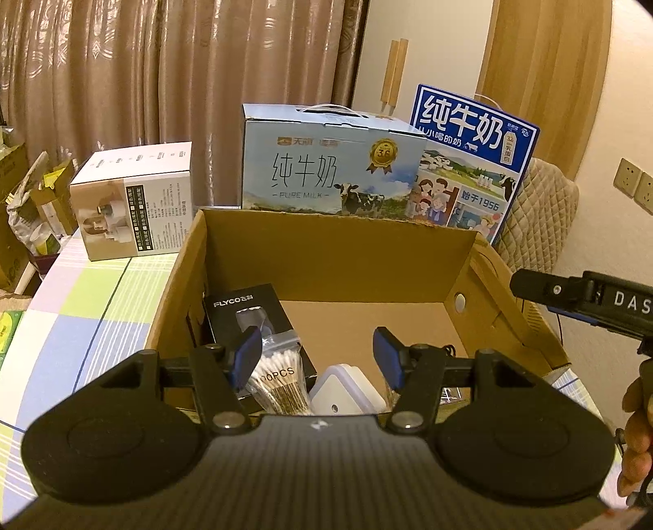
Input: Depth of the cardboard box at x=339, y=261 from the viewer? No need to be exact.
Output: around 14 inches
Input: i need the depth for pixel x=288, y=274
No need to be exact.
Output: around 14 inches
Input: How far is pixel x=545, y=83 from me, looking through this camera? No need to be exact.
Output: around 19 inches
